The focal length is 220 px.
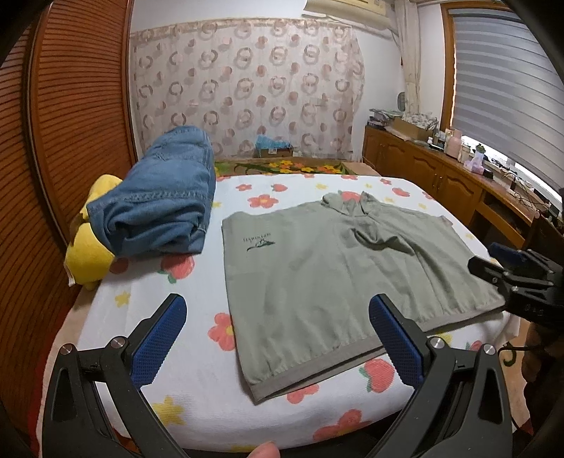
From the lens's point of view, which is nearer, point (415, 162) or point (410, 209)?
point (410, 209)

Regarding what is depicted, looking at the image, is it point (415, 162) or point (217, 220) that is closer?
point (217, 220)

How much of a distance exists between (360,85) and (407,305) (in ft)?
7.35

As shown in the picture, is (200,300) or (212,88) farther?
(212,88)

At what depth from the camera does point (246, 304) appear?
0.677ft

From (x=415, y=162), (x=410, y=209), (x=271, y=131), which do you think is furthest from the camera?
(x=271, y=131)

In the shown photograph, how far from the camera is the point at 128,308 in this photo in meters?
0.19

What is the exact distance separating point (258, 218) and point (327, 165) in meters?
1.19

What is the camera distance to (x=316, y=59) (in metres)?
1.50

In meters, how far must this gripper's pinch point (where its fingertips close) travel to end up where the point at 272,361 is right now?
0.07

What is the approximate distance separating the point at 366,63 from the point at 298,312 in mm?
2385

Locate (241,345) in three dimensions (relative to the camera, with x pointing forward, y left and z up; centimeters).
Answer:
(16.5, 2.9, -9.1)

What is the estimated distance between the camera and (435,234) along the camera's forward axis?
12.36 inches

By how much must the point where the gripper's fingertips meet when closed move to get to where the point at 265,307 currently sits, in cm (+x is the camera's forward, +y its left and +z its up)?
(7.4, 1.0, -3.3)

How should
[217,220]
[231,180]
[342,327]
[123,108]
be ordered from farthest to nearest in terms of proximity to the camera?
1. [123,108]
2. [231,180]
3. [217,220]
4. [342,327]

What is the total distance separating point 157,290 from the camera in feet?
0.70

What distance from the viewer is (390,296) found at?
210mm

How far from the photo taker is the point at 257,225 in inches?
12.45

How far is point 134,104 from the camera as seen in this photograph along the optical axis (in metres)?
1.43

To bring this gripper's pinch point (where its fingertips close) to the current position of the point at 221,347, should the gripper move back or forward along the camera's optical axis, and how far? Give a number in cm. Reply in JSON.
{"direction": "forward", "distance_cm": 3.9}

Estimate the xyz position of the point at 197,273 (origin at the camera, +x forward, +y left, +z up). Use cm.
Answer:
(24.1, 9.2, -4.3)

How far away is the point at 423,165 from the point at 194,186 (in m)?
1.68

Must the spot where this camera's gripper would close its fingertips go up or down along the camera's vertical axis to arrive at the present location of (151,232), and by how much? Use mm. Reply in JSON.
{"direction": "up", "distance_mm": 39}

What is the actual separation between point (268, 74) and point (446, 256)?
200.1 centimetres

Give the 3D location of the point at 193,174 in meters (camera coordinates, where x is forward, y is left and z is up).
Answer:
(0.284, 0.117, 0.087)

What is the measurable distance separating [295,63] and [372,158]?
3.938 feet

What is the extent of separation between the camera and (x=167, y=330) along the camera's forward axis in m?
0.08
